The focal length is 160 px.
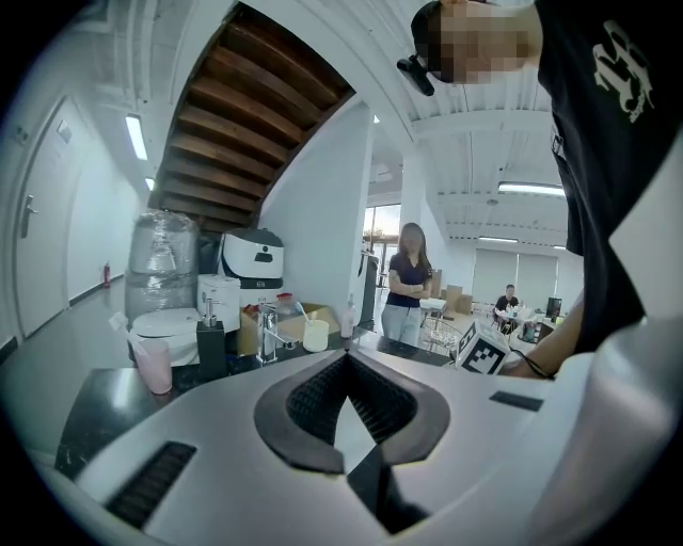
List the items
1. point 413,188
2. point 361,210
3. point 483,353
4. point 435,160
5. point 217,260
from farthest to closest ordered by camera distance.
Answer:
point 435,160 → point 413,188 → point 217,260 → point 361,210 → point 483,353

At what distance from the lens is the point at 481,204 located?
2.343 meters

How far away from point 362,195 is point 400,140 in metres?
1.051

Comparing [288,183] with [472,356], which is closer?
[472,356]

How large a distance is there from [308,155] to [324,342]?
1.887 meters

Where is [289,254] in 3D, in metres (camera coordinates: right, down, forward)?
(-0.543, -0.172, 1.618)

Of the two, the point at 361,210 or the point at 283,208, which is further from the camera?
the point at 283,208

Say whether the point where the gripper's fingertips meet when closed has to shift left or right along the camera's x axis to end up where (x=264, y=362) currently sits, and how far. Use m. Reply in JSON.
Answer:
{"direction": "left", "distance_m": 0.232}

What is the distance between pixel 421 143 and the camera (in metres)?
1.612

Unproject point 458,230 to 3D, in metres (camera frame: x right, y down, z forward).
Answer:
(3.296, -1.146, 3.969)

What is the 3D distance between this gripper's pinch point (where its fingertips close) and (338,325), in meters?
1.087

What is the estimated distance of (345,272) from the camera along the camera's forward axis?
45.46 inches

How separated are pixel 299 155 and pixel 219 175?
954 millimetres

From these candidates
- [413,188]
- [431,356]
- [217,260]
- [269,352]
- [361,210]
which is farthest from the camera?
[413,188]

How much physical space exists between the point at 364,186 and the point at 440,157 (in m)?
1.668

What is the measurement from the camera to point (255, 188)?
66.92 inches

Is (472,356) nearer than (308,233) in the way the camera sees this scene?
Yes

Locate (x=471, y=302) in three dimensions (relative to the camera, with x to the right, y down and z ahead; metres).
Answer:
(4.286, 1.047, 4.519)

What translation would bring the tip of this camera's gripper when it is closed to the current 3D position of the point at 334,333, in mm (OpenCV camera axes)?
(-43, 227, 590)

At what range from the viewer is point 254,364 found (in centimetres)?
38.4

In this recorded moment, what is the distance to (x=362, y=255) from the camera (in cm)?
165.7

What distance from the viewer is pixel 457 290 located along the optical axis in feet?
15.894

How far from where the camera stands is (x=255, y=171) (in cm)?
147.5

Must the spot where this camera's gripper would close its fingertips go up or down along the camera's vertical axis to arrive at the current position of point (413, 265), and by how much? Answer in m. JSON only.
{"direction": "up", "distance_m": 0.106}

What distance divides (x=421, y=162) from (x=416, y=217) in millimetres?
699

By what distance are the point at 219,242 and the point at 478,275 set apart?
6.451 m

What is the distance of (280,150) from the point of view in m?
1.414
